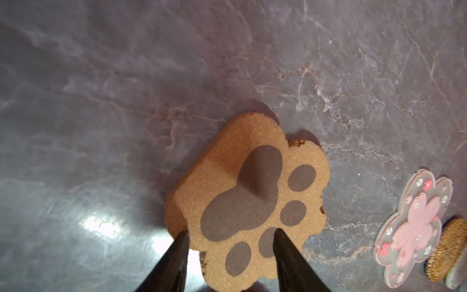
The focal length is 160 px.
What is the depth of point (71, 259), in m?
0.084
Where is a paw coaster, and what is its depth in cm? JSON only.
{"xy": [252, 187], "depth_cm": 10.8}
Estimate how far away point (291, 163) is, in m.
0.115
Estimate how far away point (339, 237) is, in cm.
16.2
